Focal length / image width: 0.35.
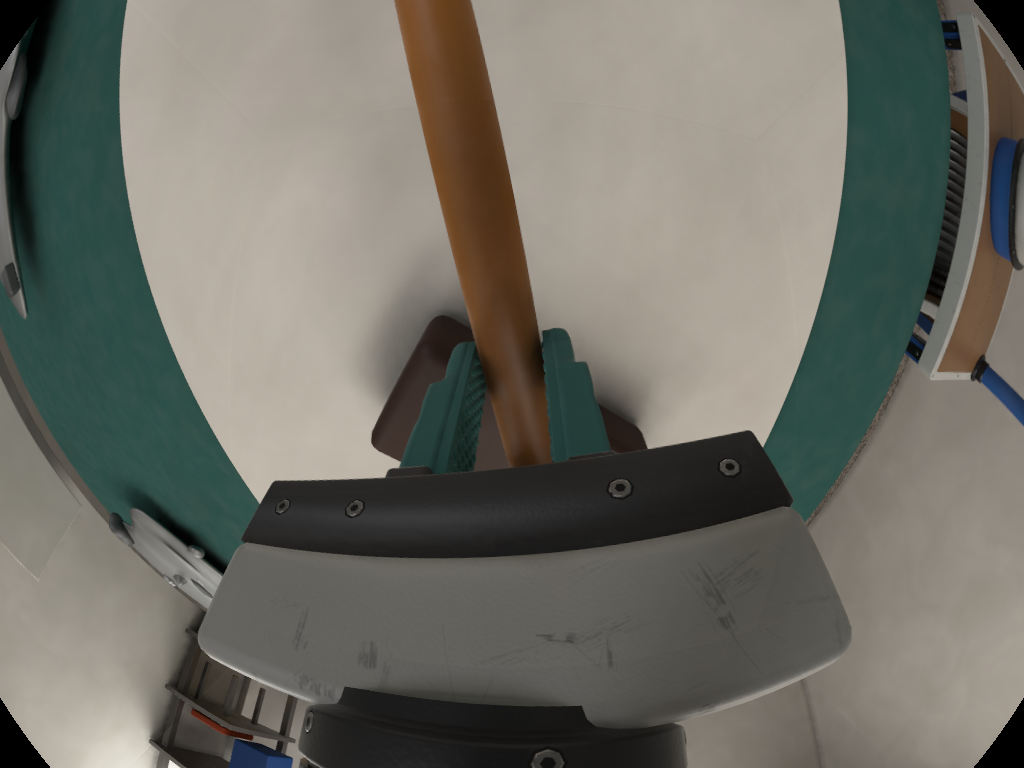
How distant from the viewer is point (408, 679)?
0.115 feet

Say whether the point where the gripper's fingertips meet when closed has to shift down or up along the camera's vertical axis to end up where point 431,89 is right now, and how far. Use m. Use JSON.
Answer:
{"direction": "up", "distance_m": 0.078}

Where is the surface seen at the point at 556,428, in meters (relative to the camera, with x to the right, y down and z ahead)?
(0.012, 0.012, 0.094)

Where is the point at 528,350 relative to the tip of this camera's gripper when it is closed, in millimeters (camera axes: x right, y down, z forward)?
(5, 0, -19)

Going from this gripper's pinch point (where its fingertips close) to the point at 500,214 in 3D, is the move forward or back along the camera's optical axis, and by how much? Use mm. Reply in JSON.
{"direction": "back", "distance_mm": 46}

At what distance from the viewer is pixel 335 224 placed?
233 millimetres

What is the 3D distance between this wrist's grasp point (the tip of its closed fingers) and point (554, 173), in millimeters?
146

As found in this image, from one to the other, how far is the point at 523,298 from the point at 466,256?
2.5 cm

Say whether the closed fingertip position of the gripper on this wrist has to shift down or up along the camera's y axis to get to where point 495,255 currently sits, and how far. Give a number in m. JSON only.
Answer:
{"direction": "up", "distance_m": 0.030}

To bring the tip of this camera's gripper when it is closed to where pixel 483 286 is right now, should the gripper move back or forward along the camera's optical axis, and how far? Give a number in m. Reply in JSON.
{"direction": "back", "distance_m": 0.034}

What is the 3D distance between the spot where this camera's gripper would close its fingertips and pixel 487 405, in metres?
0.10

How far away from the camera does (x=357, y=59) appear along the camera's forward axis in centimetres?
16.2

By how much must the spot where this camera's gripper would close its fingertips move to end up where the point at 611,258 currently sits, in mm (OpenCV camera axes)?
(72, -79, 94)

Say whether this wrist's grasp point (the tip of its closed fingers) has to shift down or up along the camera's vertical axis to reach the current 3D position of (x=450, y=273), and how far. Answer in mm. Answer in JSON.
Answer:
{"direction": "up", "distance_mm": 70}

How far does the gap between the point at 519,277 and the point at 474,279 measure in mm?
15

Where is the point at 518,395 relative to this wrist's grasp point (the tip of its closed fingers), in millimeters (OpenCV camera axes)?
(2, 16, -11)

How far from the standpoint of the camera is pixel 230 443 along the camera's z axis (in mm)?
374

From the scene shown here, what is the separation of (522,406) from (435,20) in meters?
0.14

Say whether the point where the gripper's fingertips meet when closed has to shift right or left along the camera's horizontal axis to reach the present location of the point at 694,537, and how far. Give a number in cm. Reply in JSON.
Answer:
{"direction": "right", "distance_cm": 2.7}

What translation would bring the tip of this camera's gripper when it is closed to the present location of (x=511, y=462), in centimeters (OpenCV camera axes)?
(-0.1, 4.9, 1.7)
